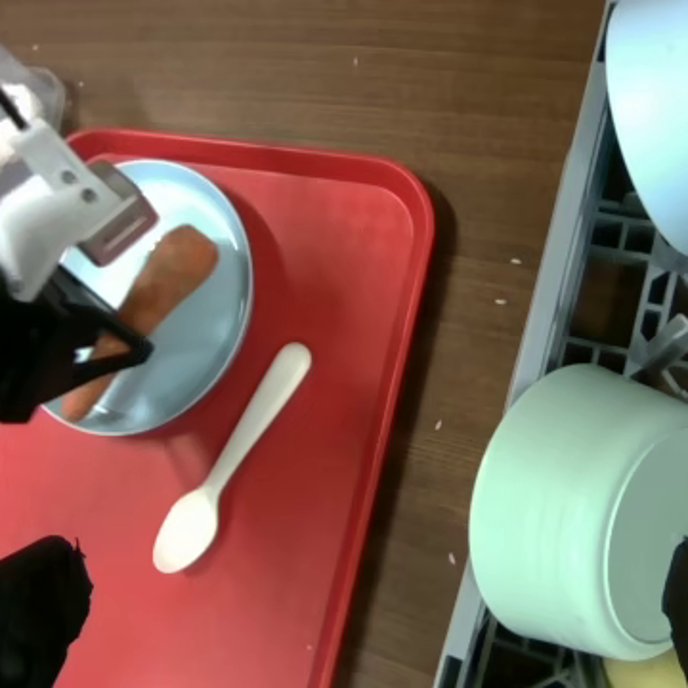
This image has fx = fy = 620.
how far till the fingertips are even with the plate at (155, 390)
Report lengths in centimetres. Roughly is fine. The plate at (155, 390): 27 centimetres.
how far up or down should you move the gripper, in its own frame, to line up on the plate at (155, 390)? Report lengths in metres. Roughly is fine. The gripper should go 0.12 metres down.
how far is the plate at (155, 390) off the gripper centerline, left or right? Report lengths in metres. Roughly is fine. Roughly 0.14 metres left for the plate at (155, 390).
